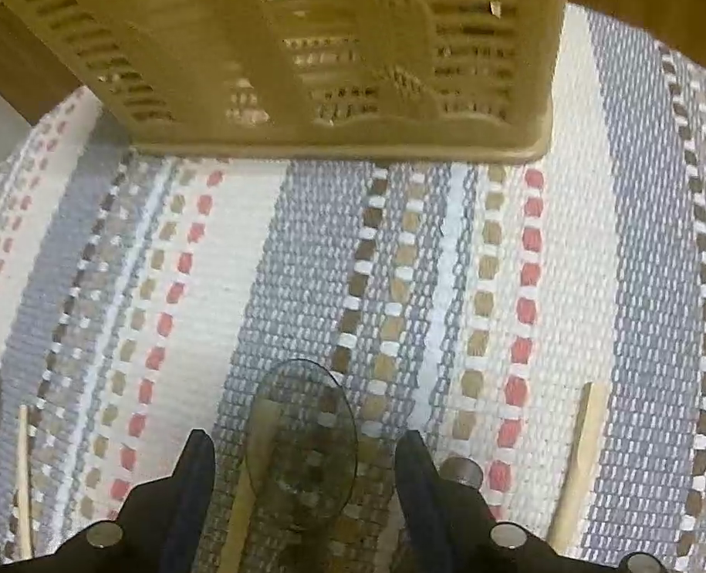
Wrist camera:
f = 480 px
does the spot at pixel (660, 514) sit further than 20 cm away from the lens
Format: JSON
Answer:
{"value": false}
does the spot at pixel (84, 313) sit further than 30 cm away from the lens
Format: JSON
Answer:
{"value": false}
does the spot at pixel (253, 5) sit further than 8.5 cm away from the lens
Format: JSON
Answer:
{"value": true}
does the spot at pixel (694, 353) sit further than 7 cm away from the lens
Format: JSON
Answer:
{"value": true}
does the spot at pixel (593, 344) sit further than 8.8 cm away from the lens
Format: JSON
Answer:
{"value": true}
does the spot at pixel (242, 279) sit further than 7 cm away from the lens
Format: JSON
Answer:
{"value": true}
